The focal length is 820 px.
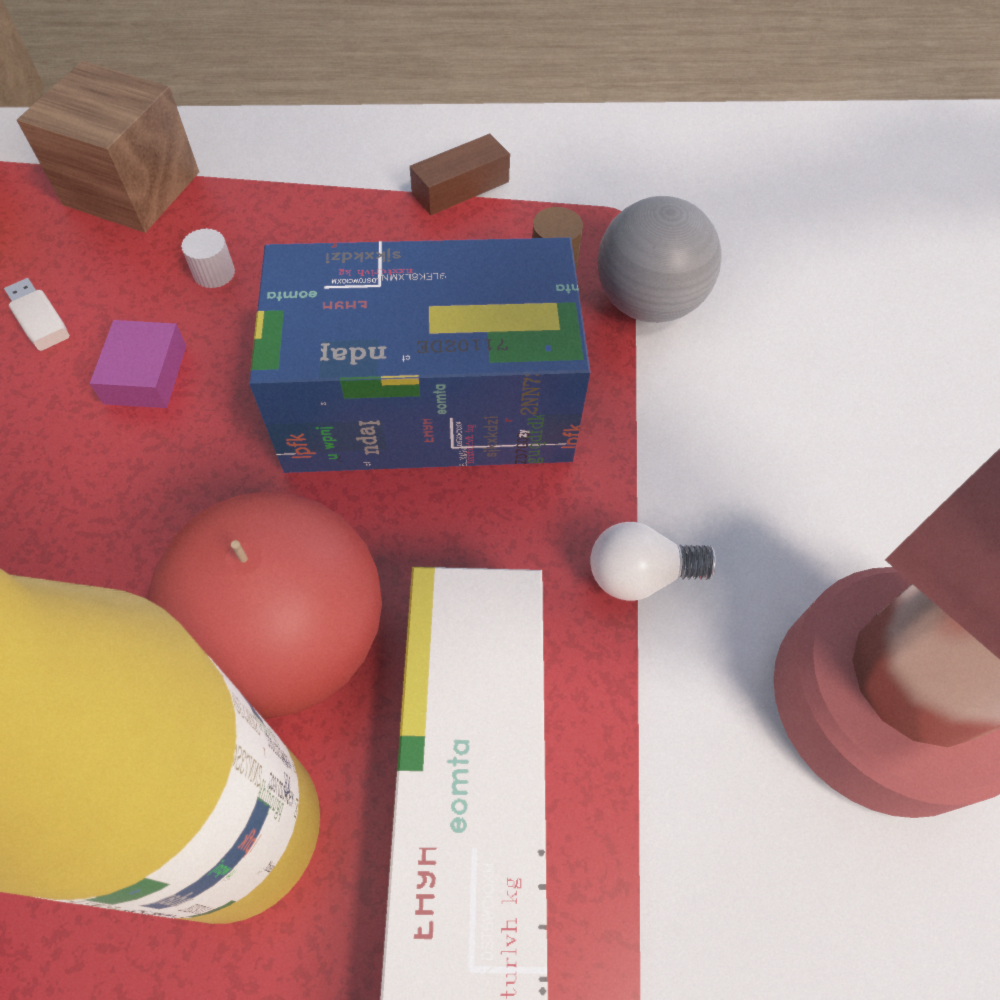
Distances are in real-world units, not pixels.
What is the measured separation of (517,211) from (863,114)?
228 millimetres

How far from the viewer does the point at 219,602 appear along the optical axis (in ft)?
0.819

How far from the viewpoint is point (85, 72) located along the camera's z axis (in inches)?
15.93

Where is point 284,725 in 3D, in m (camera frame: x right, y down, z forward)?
(-0.079, 0.083, 0.301)

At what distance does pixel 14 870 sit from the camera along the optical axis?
14.4 cm

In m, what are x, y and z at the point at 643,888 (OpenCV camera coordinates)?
(0.049, 0.133, 0.280)

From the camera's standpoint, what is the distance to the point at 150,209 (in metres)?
0.419

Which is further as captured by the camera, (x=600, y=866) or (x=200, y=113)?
(x=200, y=113)

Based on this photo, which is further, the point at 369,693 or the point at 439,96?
the point at 439,96

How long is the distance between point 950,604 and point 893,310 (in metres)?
0.251

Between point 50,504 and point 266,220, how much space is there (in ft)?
0.602

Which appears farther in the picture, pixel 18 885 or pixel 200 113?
pixel 200 113

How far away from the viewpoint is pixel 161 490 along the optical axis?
0.348 m

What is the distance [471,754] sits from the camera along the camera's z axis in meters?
0.261

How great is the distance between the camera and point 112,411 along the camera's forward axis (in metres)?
0.367

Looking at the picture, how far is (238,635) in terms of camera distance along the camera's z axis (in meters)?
0.249

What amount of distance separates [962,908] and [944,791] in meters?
0.049
